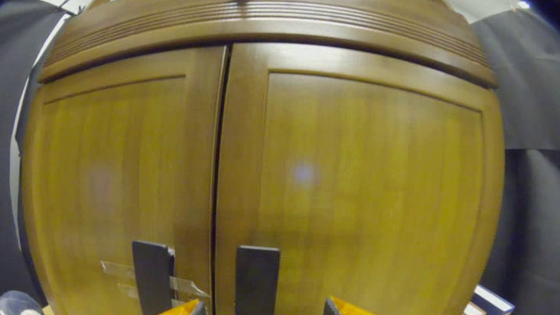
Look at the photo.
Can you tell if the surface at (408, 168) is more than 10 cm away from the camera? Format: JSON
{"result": true}

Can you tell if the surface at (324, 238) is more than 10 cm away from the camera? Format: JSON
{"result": true}

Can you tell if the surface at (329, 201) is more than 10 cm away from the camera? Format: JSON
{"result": true}

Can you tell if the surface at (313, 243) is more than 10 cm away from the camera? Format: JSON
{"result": true}

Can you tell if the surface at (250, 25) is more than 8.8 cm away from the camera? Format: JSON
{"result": true}

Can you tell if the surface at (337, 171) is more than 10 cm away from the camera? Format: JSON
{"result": true}

